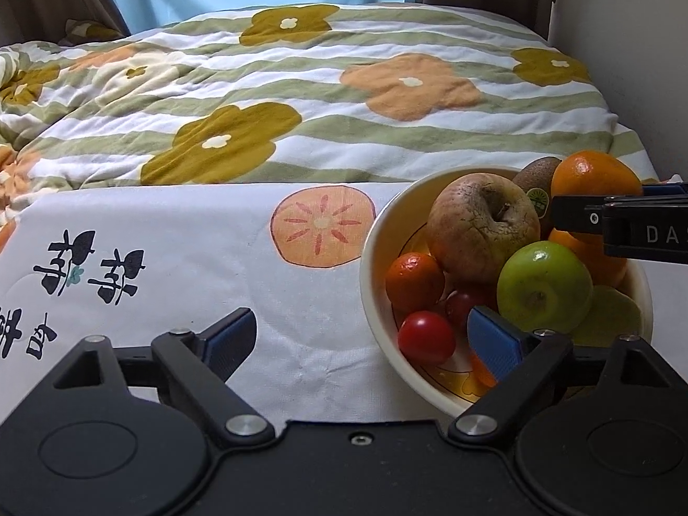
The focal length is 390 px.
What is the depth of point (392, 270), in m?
0.23
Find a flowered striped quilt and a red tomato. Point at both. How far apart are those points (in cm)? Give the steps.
Flowered striped quilt: pixel (320, 92), depth ≈ 74.0 cm
Red tomato: pixel (424, 337), depth ≈ 20.3 cm
Gap across the image ≈ 34.3 cm
Depth gap = 74.0 - 20.3 = 53.7 cm
Straight-line distance = sqrt(gap across the image^2 + depth gap^2) = sqrt(34.3^2 + 53.7^2) = 63.7 cm
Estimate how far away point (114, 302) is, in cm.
24.4
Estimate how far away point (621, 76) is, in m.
0.85
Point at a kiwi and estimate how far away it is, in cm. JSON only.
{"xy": [535, 179], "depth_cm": 25.1}
